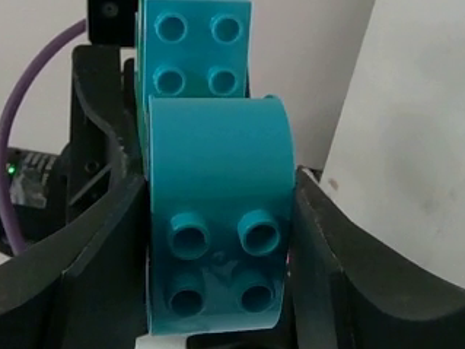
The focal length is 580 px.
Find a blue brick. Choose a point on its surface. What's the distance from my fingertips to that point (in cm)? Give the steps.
Where the fingertips would meet: at (220, 184), depth: about 14.9 cm
Blue brick: at (223, 178), depth: about 12.6 cm
Ahead = object depth - fingertip depth = 12.6 - 14.9 = -2.3 cm
Right of the fingertips: about 0.2 cm
Down from the fingertips: about -0.4 cm
Total distance = sqrt(ahead^2 + right^2 + down^2) = sqrt((-2.3)^2 + 0.2^2 + (-0.4)^2) = 2.3 cm
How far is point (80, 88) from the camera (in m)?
0.253
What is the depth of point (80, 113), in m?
0.263
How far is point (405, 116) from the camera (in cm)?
52.6
